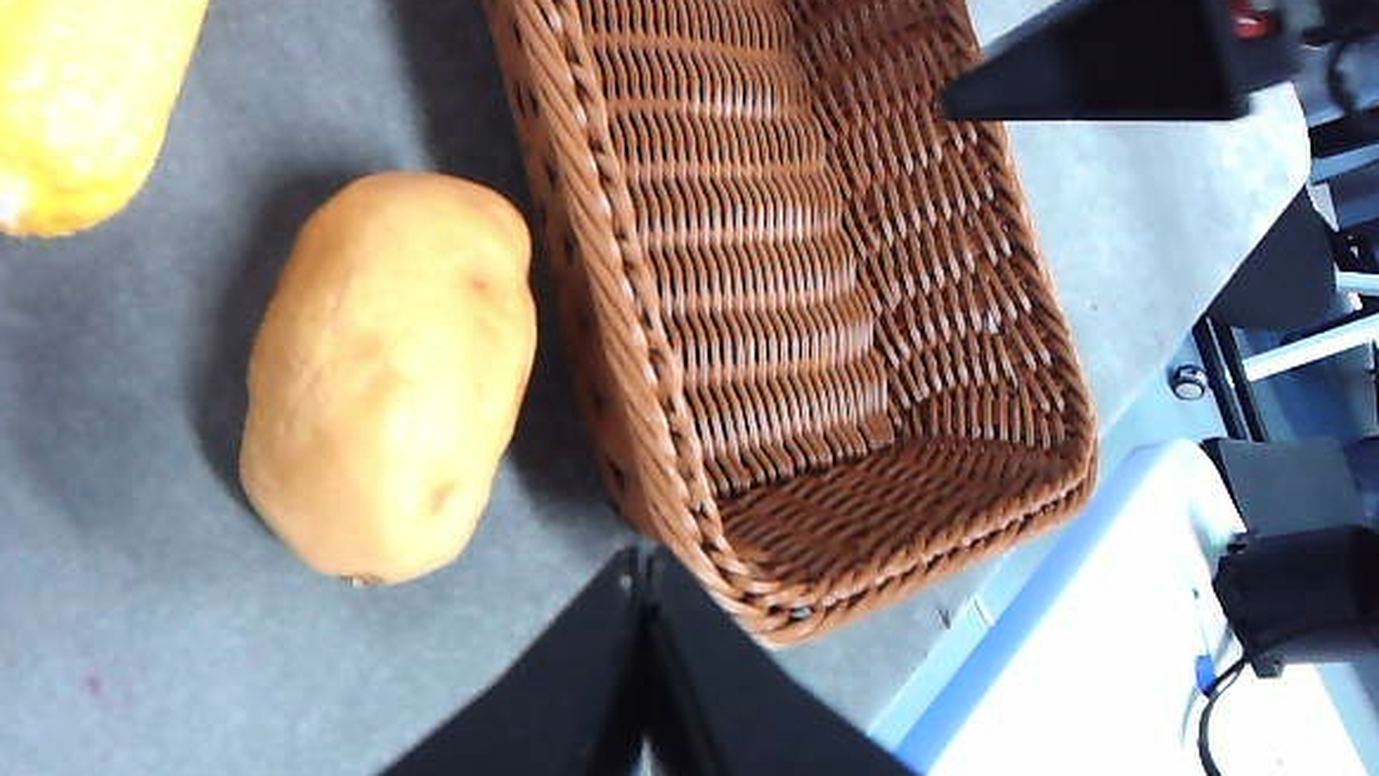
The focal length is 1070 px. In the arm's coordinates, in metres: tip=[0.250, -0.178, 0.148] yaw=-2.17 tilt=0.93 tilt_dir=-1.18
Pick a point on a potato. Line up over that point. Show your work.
Potato: pixel (391, 377)
Spot straight below the gripper: (269, 678)
Offset right in the image ≈ -0.001 m
Offset up in the image ≈ 0.053 m
Image right, in the arm's axes = (cos(yaw), sin(yaw)) = (cos(-2.17), sin(-2.17)) = (-0.564, -0.826)
Image up, in the arm's axes = (-sin(yaw), cos(yaw)) = (0.826, -0.564)
Move = offset right · image right + offset up · image up = -0.001 · (-0.564, -0.826) + 0.053 · (0.826, -0.564) = (0.044, -0.029) m
Target = tip + move = (0.250, -0.178) + (0.044, -0.029) = (0.294, -0.207) m
Length of the move = √(0.044² + (-0.029)²) = 0.053 m
Lined up before moving (within 0.02 m)? 0.053 ≥ 0.02, so no
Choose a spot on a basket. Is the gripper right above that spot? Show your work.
Basket: pixel (803, 580)
Spot straight below the gripper: (269, 678)
Offset right in the image ≈ 0.107 m
Offset up in the image ≈ 0.022 m
Image right, in the arm's axes = (cos(yaw), sin(yaw)) = (cos(-2.17), sin(-2.17)) = (-0.564, -0.826)
Image up, in the arm's axes = (-sin(yaw), cos(yaw)) = (0.826, -0.564)
Move = offset right · image right + offset up · image up = 0.107 · (-0.564, -0.826) + 0.022 · (0.826, -0.564) = (-0.042, -0.101) m
Target = tip + move = (0.250, -0.178) + (-0.042, -0.101) = (0.208, -0.279) m
Length of the move = √((-0.042)² + (-0.101)²) = 0.109 m
Lined up (within 0.02 m)? 0.109 ≥ 0.02, so no
